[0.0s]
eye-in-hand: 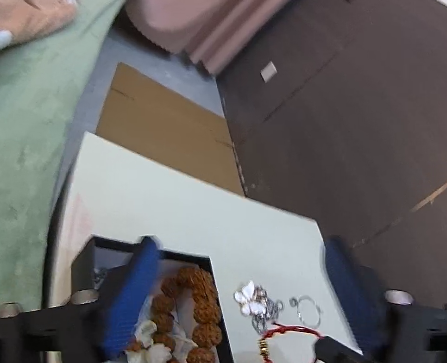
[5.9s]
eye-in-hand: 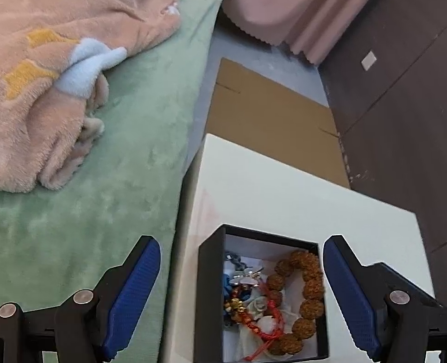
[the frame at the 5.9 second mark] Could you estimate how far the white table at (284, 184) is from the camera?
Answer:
376 millimeters
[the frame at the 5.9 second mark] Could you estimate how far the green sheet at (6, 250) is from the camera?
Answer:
193 millimeters
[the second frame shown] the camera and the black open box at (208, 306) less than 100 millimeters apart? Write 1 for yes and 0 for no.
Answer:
0
